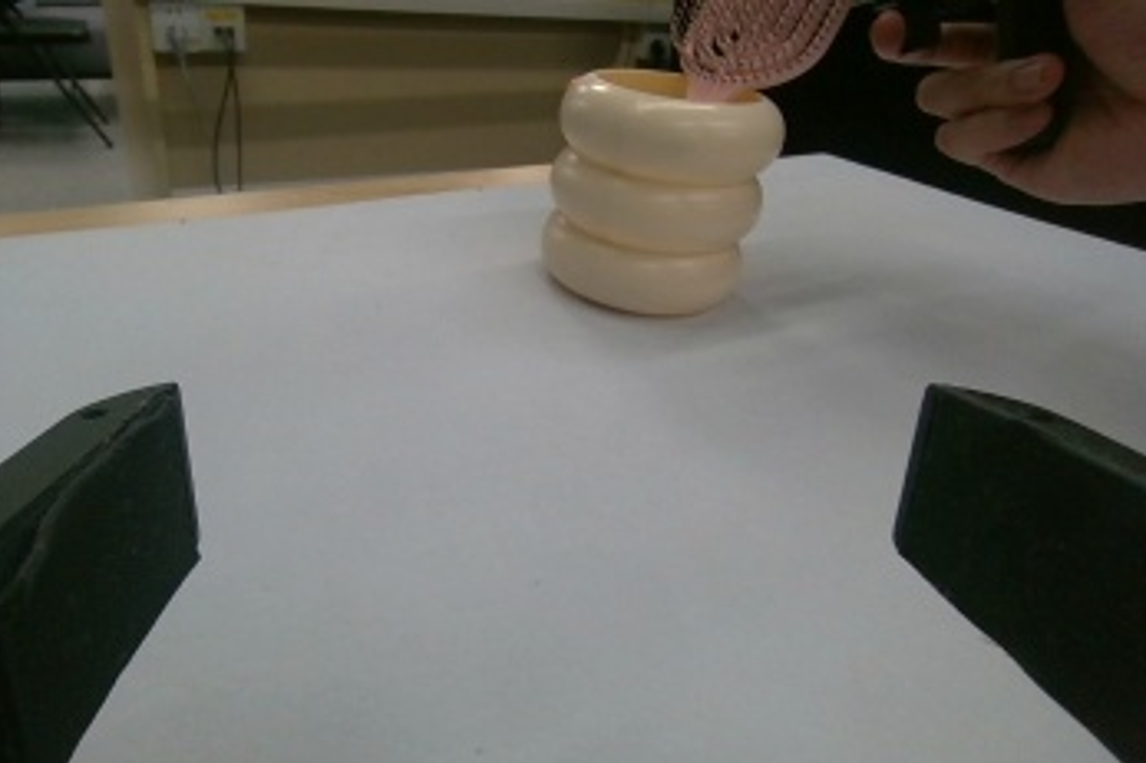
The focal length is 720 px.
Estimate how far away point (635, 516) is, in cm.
23.0
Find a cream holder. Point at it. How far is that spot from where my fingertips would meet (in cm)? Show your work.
Where the fingertips would meet: at (533, 409), depth ≈ 11.2 cm
Cream holder: at (655, 189), depth ≈ 31.6 cm
Forward = object depth − fingertip depth = 31.6 − 11.2 = 20.4 cm
Right of the fingertips ≈ 7.2 cm
Down from the fingertips ≈ -9.4 cm
Straight-line distance = √(forward² + right² + down²) = √(20.4² + 7.2² + (-9.4)²) = 23.6 cm
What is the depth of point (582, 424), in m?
0.272
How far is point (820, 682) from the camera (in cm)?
18.2
